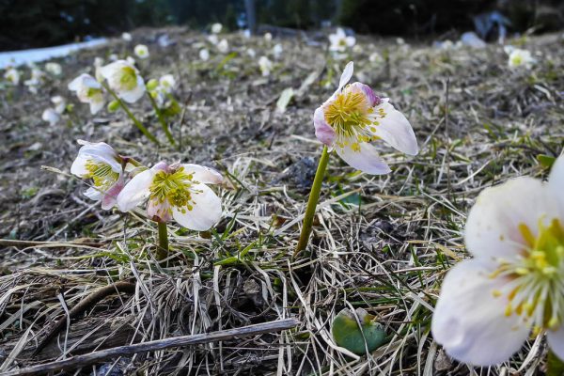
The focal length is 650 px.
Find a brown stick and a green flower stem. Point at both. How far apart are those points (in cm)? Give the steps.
Brown stick: at (84, 307), depth: about 33.2 cm
Green flower stem: at (312, 202), depth: about 34.2 cm
Offset in the image plane: about 13.0 cm
Depth offset = 34.2 - 33.2 = 1.0 cm
Total distance = sqrt(offset in the image plane^2 + depth offset^2) = sqrt(13.0^2 + 1.0^2) = 13.0 cm
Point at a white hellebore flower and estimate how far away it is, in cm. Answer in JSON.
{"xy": [362, 125], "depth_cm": 34.8}
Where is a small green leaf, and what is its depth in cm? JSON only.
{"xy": [355, 333], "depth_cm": 31.0}
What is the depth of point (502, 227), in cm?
25.0
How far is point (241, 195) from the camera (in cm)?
44.0
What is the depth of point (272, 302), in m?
0.334
